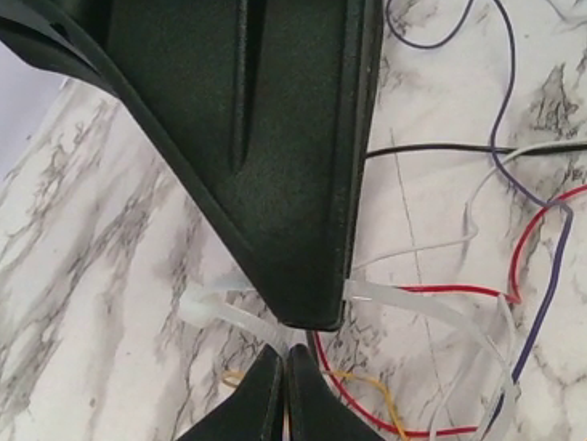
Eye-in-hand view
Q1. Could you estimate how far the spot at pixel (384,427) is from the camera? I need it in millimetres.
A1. 243mm

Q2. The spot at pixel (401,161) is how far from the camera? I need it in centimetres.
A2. 32.2cm

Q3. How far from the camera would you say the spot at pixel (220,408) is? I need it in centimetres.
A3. 10.2cm

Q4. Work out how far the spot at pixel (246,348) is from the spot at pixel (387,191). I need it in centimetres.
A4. 10.5cm

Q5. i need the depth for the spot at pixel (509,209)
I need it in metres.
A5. 0.271m

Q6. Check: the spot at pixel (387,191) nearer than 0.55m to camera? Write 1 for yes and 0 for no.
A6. 1

